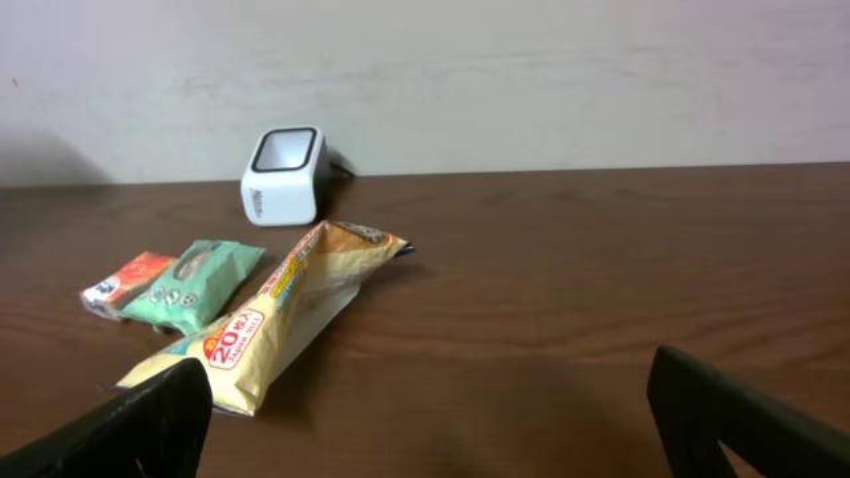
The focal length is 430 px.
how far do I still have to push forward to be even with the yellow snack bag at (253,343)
approx. 12.8 cm
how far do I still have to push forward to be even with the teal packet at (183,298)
approx. 23.2 cm
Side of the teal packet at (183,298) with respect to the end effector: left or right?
left
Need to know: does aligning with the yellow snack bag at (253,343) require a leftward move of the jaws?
yes
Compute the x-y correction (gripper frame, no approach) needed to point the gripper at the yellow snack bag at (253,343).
9.8 cm left / 8.8 cm down
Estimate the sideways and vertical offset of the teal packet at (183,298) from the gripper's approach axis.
20.0 cm left / 12.4 cm down
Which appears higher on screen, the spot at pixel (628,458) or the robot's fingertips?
the robot's fingertips
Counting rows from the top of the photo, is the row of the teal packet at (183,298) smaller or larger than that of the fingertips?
smaller
